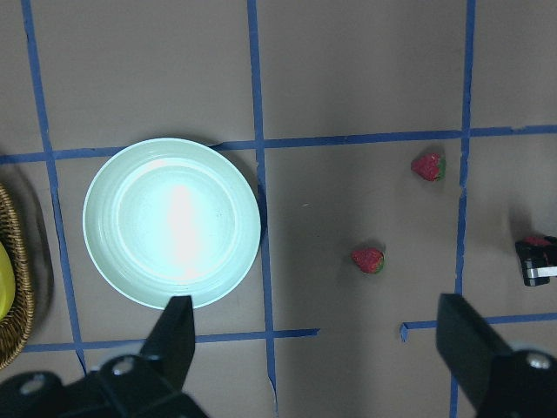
- how far away is pixel <162, 56> from pixel <443, 34>
Measure in cm.
- About 30.9 cm.
- Is the distance from the camera to pixel <258, 19> greater than the distance to pixel <530, 288>? (yes/no)
- No.
- Let me know the depth of pixel <162, 56>. Measure in cm.
- About 44.2 cm.
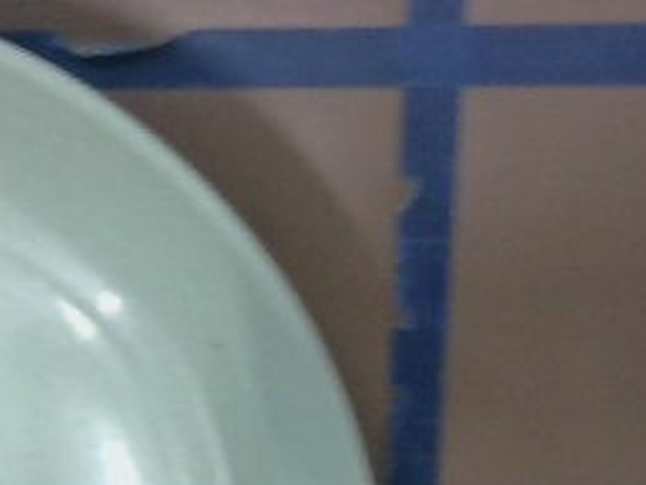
- how far away is pixel <412, 428> from pixel <140, 243>
Measure in cm.
- About 5.8 cm.
- Let me know the depth of pixel <140, 243>. Measure in cm.
- About 19.7 cm.
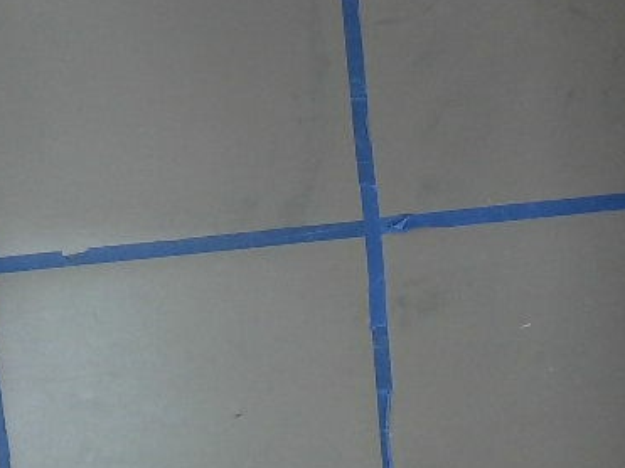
- how far away is pixel <268, 308> from pixel <245, 169>
Measure in cm.
- About 8.6 cm.
- Let me know the depth of pixel <413, 413>. Measure in cm.
- About 48.6 cm.
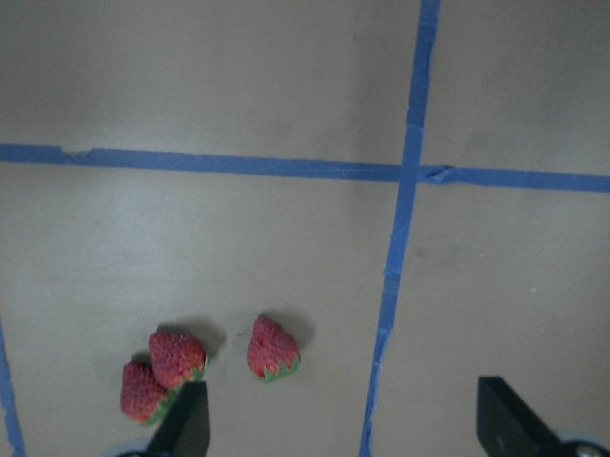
- how far away is pixel <517, 225> from pixel <406, 57>
Measure in cm.
- About 11.9 cm.
- Let me know the depth of pixel <309, 288>. Measure in cm.
- About 27.2 cm.
